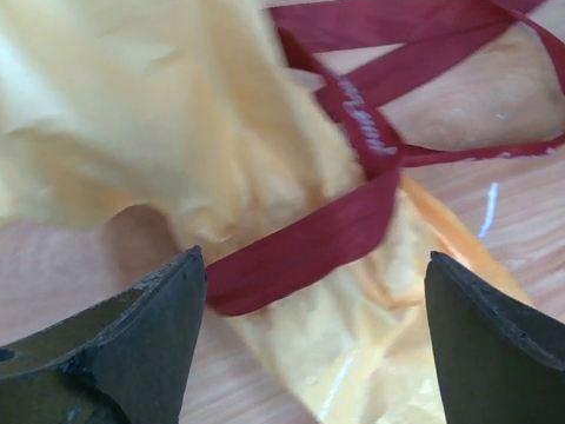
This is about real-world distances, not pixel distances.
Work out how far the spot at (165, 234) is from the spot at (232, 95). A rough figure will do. 4 inches.
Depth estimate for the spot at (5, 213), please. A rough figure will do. 6 inches.
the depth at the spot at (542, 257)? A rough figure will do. 12 inches.
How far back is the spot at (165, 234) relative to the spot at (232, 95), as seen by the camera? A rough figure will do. 3 inches.
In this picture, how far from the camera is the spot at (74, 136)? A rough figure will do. 5 inches.
